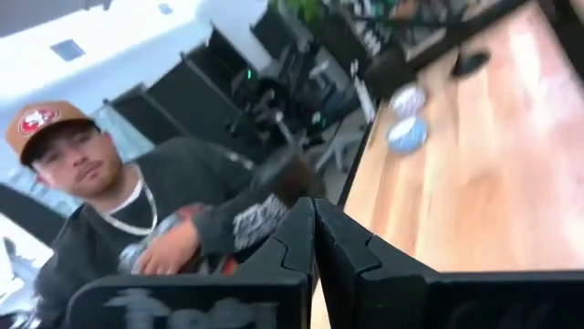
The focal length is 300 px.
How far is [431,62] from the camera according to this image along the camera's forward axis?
25.91 inches

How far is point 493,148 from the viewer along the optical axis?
341 millimetres

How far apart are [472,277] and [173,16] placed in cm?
385.5

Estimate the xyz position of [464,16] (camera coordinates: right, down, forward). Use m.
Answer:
(0.360, -0.302, 0.608)

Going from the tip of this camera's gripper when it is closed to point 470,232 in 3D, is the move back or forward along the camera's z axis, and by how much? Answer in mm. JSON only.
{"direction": "forward", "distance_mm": 176}

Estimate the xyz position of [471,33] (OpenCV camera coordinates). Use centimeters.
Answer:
(36.8, -26.3, 59.7)

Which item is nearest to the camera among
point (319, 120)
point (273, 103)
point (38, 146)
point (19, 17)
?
point (38, 146)

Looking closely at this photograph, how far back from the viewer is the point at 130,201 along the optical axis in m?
0.69

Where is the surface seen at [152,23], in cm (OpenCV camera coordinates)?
(-149.1, -151.8, 320.5)

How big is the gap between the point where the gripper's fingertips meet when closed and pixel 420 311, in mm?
69

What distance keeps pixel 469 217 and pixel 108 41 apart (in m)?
3.69

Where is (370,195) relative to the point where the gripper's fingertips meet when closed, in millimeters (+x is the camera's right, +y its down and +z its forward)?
(114, 31, 349)

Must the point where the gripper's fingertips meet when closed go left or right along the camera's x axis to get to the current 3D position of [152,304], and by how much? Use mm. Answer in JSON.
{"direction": "left", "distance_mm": 26}

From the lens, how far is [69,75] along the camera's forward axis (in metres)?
2.92

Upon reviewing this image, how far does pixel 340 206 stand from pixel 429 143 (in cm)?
17.1

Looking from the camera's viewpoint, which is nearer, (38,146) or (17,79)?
(38,146)

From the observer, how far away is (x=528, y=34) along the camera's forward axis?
0.45 metres

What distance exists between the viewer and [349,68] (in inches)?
28.93

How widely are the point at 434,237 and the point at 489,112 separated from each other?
7.79 inches

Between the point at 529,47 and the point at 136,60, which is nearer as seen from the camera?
the point at 529,47

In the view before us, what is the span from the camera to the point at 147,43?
3179 mm

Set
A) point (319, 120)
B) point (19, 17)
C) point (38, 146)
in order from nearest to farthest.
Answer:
1. point (38, 146)
2. point (319, 120)
3. point (19, 17)

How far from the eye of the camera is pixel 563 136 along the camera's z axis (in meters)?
0.28

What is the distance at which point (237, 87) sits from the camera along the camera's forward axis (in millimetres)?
804

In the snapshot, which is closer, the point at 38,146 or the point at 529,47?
the point at 529,47

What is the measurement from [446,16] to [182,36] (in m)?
3.28

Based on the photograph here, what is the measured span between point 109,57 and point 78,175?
3016 mm
